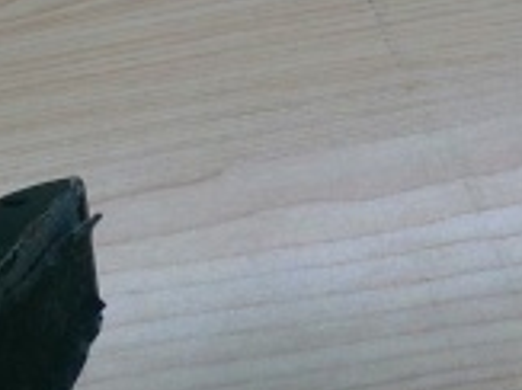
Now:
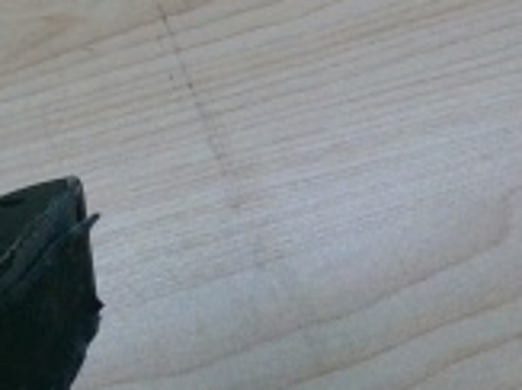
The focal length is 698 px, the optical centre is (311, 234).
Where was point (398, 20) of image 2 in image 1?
out of view
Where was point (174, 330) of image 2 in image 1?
[362, 170]
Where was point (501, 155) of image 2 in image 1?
out of view
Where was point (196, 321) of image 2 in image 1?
[379, 165]
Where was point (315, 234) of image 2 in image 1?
[472, 114]
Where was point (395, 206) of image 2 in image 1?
out of view
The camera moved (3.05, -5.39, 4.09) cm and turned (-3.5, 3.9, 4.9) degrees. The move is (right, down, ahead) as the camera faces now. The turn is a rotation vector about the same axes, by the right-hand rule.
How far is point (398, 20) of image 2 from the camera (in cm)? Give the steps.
Same point in image 1: out of view, so can't triangulate
Depth ≈ 21.1 cm
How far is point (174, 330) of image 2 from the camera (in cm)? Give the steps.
Same point in image 1: (362, 170)
Lens distortion: small
Without the rotation = (362, 170) rotated by (3.5, -3.9, -4.9) degrees = (307, 125)
Shift in y = 125 - 330 = -205 px
Pixels from centre = 125 - 234 = -109 px
Depth = (focal length · move down - pixels from centre · move ahead) / shift = (698 · (-5.39) - (-109) · 4.09) / (-205) = (-3762.22 - (-445.81)) / (-205) = -3316.41 / (-205) = 16.2 cm
